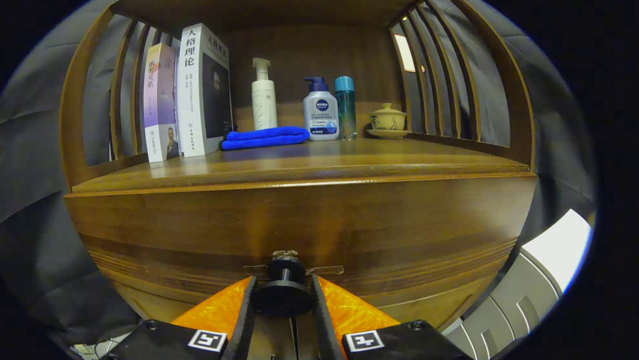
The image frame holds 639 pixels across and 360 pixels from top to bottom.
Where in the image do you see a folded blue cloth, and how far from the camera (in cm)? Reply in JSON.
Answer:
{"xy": [264, 137], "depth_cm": 30.9}

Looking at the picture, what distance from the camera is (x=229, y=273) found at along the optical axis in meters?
0.137

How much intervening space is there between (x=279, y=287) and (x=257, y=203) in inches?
2.37

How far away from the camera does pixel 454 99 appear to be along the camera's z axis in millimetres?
271

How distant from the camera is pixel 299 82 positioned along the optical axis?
0.438 meters

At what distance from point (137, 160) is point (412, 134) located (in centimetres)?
53.3

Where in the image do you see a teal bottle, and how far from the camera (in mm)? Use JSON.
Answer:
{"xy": [345, 105], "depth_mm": 373}

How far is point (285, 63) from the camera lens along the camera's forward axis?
41.9 cm

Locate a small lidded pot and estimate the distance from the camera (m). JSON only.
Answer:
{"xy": [387, 120], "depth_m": 0.386}

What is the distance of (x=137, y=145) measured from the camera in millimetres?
249

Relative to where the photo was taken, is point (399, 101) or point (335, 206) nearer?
point (335, 206)

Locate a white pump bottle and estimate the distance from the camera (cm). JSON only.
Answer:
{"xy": [264, 95], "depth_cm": 34.1}

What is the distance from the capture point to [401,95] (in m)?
0.456

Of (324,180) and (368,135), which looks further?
(368,135)

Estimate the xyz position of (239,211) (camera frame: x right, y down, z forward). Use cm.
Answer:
(-5.1, 2.2, 12.6)

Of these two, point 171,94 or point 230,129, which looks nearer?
point 171,94

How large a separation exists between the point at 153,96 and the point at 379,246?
0.354 m

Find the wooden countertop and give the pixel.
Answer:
[323,158]

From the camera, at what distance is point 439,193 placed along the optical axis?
0.433 feet

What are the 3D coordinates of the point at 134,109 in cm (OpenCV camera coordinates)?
(-29.5, -14.6, 23.0)

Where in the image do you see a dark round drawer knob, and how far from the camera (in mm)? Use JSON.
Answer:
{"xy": [284, 289], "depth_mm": 108}

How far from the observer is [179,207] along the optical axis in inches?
4.81

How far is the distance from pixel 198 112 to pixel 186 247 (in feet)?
0.693
